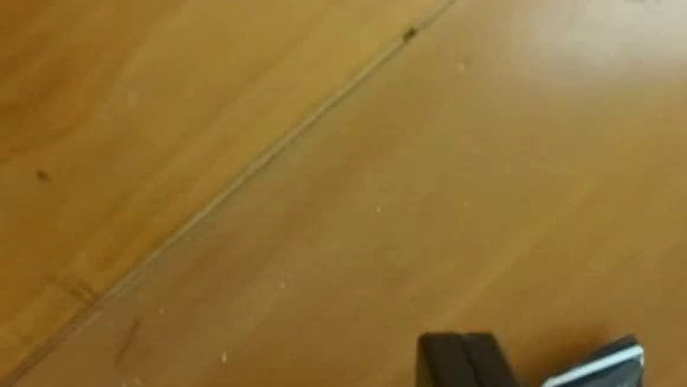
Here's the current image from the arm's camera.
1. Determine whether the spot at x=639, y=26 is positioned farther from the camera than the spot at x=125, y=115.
yes
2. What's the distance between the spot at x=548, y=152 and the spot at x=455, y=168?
33 millimetres
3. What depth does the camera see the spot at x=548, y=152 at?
276 millimetres
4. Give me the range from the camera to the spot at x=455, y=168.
264 millimetres
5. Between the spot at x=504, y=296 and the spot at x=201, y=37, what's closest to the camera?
the spot at x=201, y=37
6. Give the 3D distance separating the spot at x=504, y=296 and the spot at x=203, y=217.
102 millimetres
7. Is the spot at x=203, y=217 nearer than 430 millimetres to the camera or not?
yes
